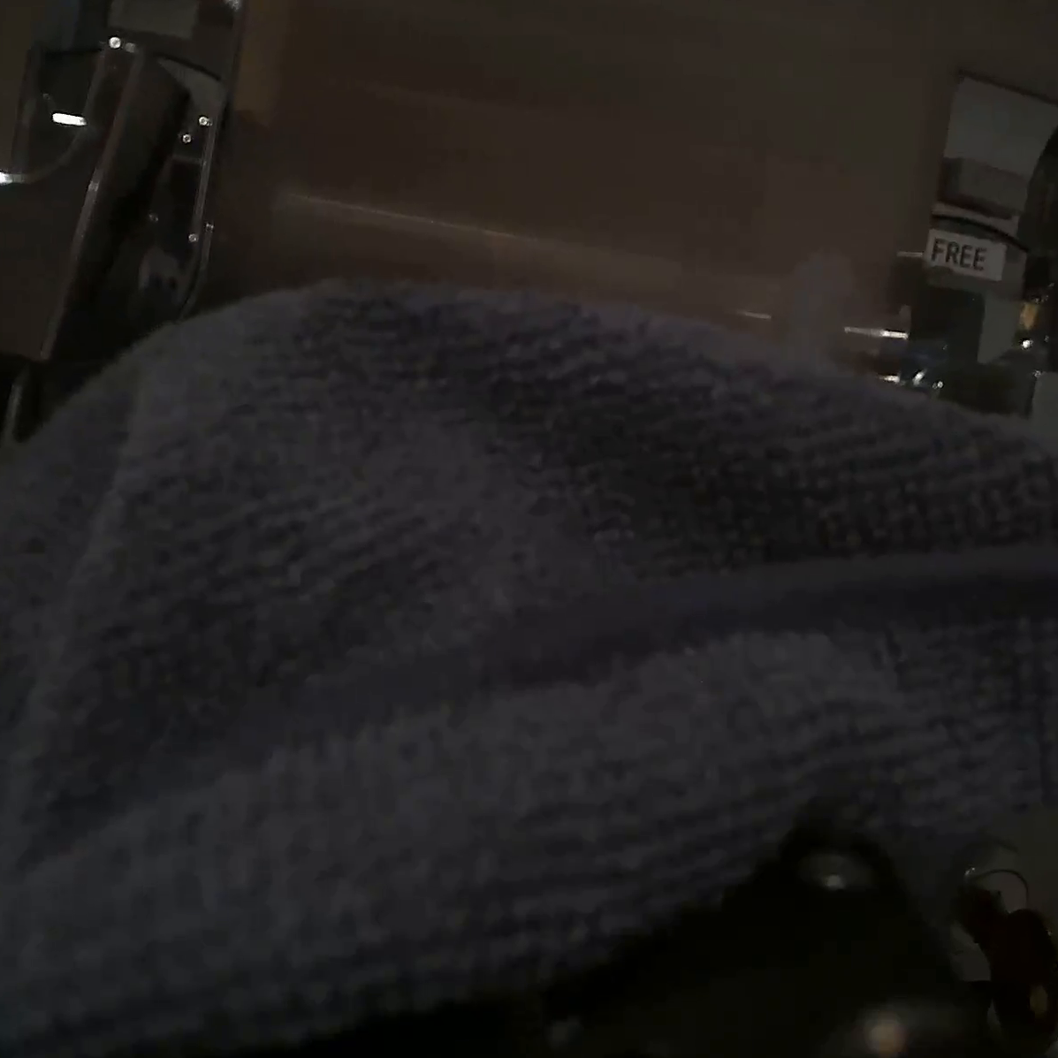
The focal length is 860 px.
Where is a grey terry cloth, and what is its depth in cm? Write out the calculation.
Pixel: (394, 645)
Edges: (251, 301), (578, 968)
Size in the image = sqrt((578 - 251)^2 + (968 - 301)^2) = 743 px
Physical size: about 6.2 cm
Depth = focal length * physical size / size in the image = 860 * 6.2 / 743 = 7.2 cm
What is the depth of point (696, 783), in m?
0.065
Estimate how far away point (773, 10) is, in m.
0.109
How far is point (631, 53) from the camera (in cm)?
10.8
